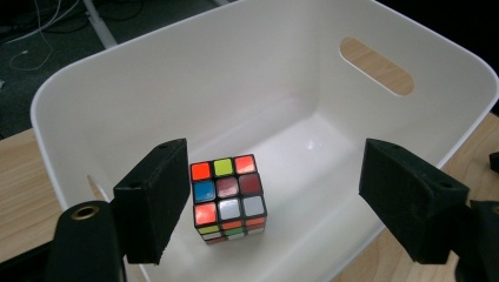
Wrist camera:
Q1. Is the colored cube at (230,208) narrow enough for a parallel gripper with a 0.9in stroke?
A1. Nope

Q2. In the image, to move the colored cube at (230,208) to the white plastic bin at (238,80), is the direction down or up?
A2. up

